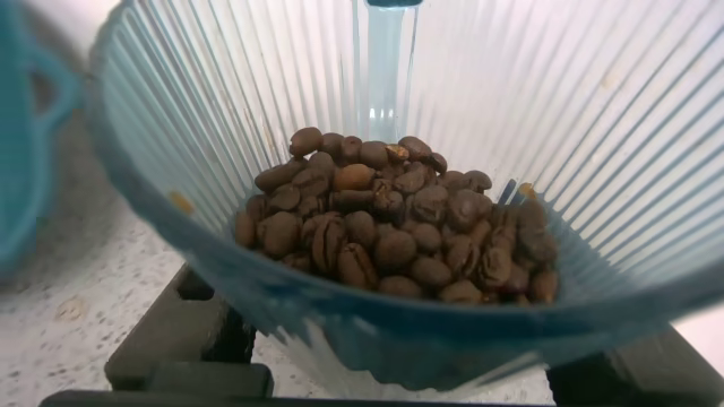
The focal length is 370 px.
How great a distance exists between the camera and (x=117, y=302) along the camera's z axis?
0.703 feet

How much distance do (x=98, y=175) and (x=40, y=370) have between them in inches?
4.67

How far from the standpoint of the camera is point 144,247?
0.769ft

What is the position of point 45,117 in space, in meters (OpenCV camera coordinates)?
(-0.142, -0.041, 0.165)

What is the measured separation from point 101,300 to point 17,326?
0.121ft

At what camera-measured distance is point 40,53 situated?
0.573 feet

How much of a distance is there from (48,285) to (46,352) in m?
0.036

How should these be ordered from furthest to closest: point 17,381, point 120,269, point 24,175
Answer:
point 120,269
point 17,381
point 24,175

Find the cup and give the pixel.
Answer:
[227, 124]

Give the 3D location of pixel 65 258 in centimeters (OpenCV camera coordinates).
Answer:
(-17.2, 3.0, 21.3)

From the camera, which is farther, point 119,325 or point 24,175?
point 119,325

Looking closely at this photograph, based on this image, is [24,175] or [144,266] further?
[144,266]

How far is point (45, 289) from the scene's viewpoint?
0.664 feet

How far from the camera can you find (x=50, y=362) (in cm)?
19.0

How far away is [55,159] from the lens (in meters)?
0.235

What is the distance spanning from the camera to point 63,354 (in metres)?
0.193

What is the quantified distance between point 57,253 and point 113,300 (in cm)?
4.2

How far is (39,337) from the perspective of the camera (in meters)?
0.192
